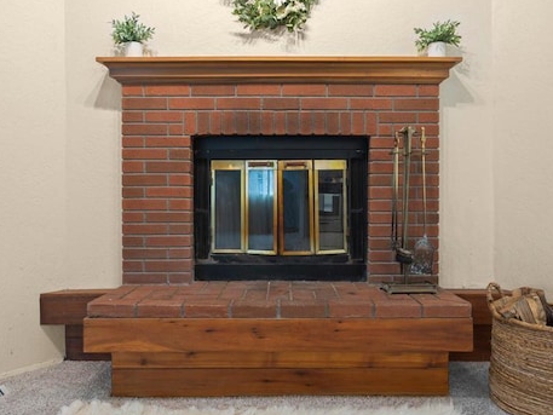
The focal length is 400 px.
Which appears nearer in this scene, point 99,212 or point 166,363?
point 166,363

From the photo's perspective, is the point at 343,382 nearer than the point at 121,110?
Yes

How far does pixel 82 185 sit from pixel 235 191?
0.74m

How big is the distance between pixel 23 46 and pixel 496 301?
7.74 feet

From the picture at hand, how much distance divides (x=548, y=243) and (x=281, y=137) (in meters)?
1.36

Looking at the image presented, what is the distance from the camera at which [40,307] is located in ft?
6.37

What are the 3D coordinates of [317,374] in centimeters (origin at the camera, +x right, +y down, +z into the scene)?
(16, 66, 162)

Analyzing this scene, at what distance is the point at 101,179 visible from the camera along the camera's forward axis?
201 centimetres

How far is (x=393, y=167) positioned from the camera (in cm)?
190

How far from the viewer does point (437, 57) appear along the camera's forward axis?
1839 mm

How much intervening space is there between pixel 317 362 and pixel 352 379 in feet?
0.52

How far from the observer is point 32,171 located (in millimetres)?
1902

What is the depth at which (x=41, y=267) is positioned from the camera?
6.40ft

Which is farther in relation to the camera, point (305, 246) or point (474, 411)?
point (305, 246)

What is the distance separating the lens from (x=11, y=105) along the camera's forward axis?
1.84 m

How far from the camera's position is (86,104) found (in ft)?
6.53

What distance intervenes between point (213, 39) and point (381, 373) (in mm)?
1698

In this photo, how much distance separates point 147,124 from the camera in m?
1.96

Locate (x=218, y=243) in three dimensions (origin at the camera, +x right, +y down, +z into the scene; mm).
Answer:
(-298, 185, 2095)

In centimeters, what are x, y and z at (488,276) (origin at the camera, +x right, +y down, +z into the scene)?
(106, 34, 201)

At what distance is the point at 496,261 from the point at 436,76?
0.96 meters
